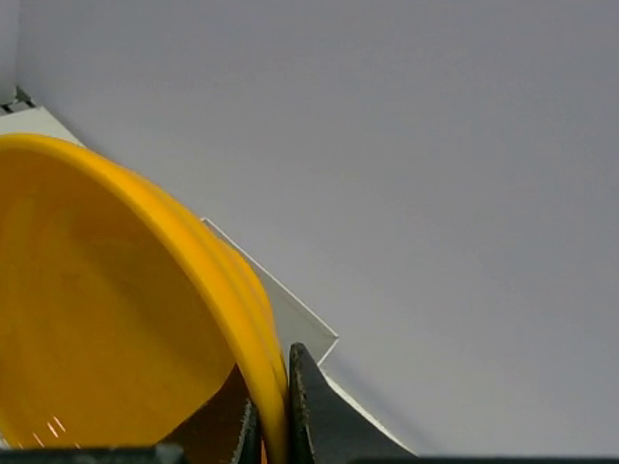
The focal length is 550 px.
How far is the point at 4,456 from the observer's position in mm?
32

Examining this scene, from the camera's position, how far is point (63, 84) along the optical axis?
0.60 m

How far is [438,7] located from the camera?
377 mm

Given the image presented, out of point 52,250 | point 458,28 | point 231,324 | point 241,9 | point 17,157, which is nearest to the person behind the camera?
point 231,324

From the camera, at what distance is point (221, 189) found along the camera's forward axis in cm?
53.7

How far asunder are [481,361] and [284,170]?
23.5 cm

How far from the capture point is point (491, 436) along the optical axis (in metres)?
0.48

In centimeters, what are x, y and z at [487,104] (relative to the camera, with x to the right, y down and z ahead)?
(12.0, -8.5, 38.2)

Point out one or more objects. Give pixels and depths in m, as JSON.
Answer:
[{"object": "yellow round bowl", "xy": [92, 313], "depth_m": 0.172}]

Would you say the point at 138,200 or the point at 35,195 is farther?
the point at 35,195

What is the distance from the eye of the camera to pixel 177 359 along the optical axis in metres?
0.17

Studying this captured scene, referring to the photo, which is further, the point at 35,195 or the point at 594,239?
the point at 594,239

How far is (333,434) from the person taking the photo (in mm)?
83

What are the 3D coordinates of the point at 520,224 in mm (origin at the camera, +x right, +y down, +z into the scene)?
(150, -5, 398)

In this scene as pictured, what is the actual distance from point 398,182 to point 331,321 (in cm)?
16.0

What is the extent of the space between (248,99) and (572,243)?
282 millimetres

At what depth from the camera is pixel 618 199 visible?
36.0 cm

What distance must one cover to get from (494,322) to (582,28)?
0.708ft
